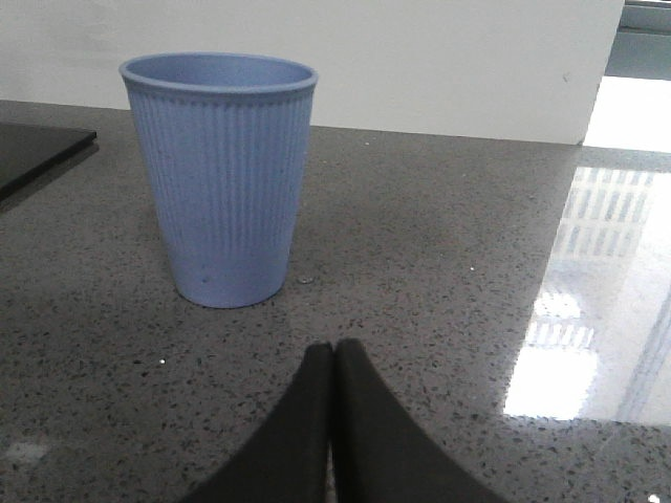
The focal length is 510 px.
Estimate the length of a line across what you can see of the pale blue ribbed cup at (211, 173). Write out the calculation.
Real size ≈ 12.3 cm
Opposite edges: (204, 304), (219, 54)
Size in pixels = sqrt((219 - 204)^2 + (304 - 54)^2) = 250 px
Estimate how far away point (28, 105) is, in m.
0.537
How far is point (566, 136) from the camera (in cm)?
54.4
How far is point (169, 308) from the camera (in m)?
0.247
